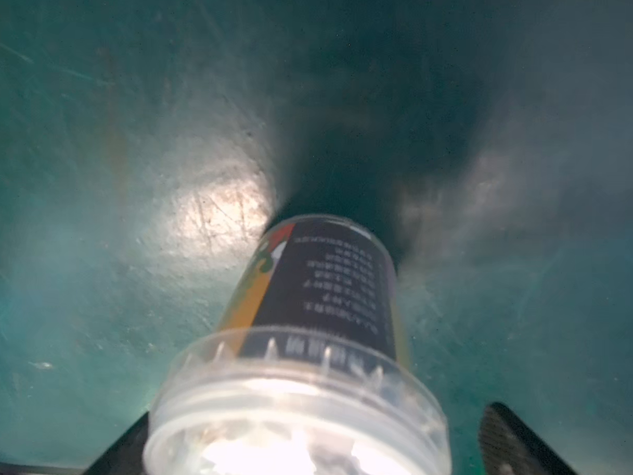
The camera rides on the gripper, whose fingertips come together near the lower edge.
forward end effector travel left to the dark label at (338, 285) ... 0.3 in
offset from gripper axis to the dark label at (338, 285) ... Right 0.1 in, up 1.6 in
